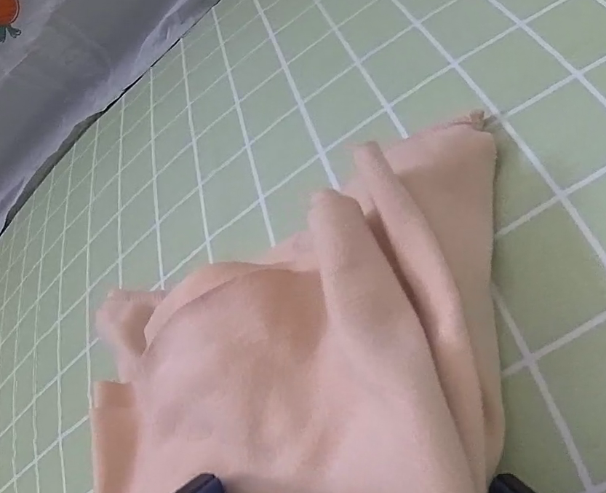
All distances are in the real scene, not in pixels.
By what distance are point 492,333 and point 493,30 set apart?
0.500 feet

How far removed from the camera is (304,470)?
0.413ft

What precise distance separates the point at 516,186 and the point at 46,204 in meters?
0.447

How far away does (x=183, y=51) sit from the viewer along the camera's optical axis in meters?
0.436

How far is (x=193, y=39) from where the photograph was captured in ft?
1.435

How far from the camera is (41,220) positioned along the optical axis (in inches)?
18.84

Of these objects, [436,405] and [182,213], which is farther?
[182,213]

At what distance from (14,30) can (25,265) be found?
219 mm

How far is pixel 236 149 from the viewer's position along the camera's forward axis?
30.9 cm

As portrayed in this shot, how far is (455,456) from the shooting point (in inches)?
4.28

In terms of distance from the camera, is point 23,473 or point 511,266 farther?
point 23,473

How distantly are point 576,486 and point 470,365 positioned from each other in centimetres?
5.3

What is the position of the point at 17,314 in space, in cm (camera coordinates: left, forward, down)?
(25.1, 42.7, 4.9)

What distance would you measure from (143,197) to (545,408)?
0.288 metres

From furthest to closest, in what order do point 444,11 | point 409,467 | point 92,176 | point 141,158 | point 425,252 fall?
point 92,176
point 141,158
point 444,11
point 425,252
point 409,467

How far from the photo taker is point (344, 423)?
0.127 m

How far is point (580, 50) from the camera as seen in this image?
0.197m

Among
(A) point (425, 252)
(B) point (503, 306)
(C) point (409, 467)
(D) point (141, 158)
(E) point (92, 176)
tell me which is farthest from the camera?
(E) point (92, 176)

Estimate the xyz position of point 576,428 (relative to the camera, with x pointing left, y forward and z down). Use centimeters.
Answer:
(-8.0, 13.7, 5.1)

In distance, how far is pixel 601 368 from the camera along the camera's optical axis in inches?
5.51

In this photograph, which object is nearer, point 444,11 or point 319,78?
point 444,11

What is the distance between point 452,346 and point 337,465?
4.1cm

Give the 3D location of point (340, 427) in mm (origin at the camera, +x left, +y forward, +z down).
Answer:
(-9, 128, 44)
